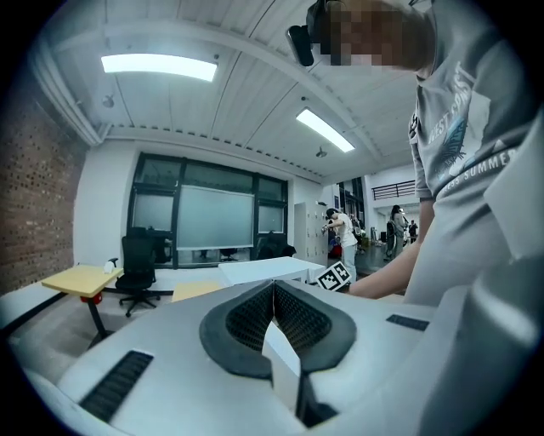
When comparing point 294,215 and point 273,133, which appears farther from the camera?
point 294,215

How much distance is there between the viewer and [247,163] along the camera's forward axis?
2.834 meters

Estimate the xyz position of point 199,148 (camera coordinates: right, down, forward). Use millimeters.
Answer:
(-1462, -1382, 2201)

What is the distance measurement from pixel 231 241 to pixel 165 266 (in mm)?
1543

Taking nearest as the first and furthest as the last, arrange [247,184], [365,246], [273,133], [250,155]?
[273,133]
[250,155]
[247,184]
[365,246]

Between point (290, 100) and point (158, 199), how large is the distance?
2.897 metres

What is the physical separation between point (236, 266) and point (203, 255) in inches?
95.18

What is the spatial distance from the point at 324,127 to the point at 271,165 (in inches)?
68.67

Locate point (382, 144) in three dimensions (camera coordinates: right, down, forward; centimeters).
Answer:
(233.8, -155.9, 202.3)

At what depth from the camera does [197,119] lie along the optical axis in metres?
1.704

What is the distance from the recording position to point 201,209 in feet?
8.387

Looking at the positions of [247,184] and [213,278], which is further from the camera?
[247,184]

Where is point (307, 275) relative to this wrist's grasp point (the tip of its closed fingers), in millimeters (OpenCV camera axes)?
(163, 230, 475)

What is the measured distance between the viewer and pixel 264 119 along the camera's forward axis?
1.841 metres

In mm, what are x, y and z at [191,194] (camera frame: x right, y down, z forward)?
(-1709, -486, 2452)

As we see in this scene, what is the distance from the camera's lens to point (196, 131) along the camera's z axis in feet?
6.525

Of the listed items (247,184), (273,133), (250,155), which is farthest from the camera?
(247,184)

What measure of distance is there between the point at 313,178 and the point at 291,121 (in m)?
2.283

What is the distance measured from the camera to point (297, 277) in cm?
55.5

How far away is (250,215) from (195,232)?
1338 mm

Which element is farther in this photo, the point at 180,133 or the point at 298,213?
the point at 298,213

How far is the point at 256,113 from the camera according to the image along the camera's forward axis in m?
1.711

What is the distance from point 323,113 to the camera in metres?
1.620

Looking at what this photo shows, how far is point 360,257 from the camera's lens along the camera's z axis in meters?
3.639

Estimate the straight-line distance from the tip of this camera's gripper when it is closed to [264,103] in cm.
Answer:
222.0

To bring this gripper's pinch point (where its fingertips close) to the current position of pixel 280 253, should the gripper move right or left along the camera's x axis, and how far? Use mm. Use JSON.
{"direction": "right", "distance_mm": 92}

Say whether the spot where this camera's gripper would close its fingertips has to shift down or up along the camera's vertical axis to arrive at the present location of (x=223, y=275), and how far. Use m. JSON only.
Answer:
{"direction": "down", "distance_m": 0.200}
